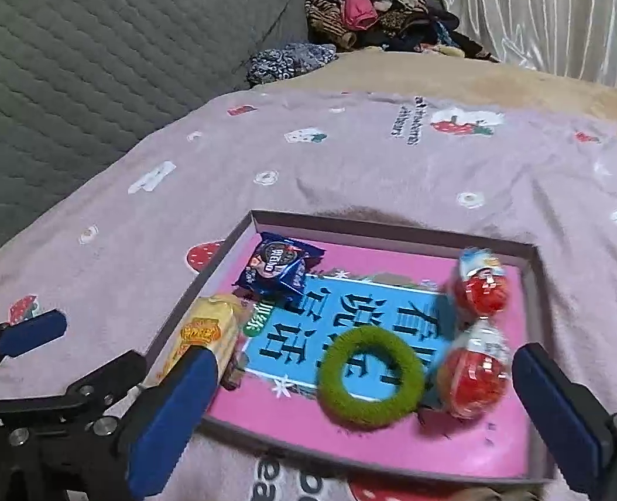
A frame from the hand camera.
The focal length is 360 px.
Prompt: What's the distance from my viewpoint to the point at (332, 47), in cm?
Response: 127.7 centimeters

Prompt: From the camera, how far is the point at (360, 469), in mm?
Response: 183 millimeters

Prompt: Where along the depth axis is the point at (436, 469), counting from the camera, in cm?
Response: 19.0 centimeters

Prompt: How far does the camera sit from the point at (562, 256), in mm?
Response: 303 millimeters

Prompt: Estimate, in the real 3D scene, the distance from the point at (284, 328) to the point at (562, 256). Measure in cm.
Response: 28.7 centimeters

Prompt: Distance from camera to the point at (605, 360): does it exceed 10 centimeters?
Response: Yes

